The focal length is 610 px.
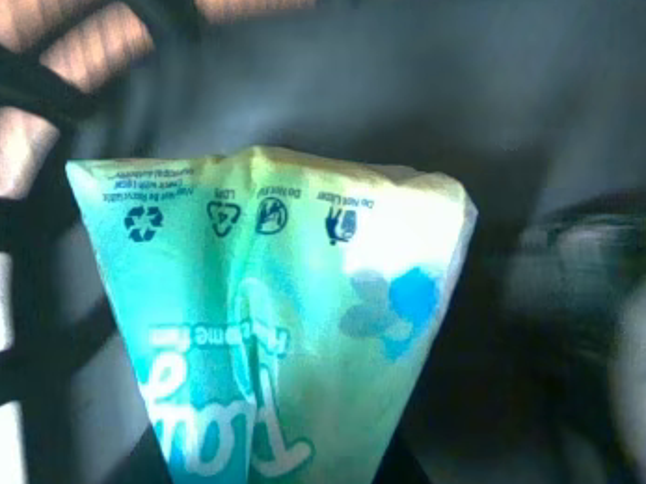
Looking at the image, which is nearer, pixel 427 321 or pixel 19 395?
pixel 427 321

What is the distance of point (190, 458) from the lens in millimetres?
67

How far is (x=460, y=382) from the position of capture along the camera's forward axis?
121 millimetres

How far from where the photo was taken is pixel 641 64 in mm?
115

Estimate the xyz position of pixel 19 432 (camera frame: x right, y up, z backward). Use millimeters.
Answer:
(-59, -37, -112)

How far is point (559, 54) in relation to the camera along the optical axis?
4.51 inches

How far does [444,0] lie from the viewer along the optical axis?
113mm

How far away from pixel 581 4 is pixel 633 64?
0.01 meters

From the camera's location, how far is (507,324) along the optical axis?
4.71 inches

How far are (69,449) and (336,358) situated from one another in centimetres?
7.9

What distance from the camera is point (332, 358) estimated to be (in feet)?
0.23

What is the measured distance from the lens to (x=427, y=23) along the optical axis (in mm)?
114

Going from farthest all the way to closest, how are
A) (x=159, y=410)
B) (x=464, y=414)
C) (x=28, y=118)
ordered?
1. (x=464, y=414)
2. (x=28, y=118)
3. (x=159, y=410)

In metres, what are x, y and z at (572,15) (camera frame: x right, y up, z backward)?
(0.045, 0.041, -0.113)

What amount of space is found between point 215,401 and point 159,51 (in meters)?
0.07

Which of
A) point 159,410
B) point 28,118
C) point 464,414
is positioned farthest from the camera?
point 464,414

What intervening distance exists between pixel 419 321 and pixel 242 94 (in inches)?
2.56

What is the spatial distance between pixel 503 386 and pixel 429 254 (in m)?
0.06

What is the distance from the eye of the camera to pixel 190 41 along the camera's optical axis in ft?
0.37

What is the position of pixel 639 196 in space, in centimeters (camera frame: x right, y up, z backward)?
(5.7, 0.8, -11.6)

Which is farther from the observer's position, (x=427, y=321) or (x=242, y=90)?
(x=242, y=90)

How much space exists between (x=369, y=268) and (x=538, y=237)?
5.7 cm
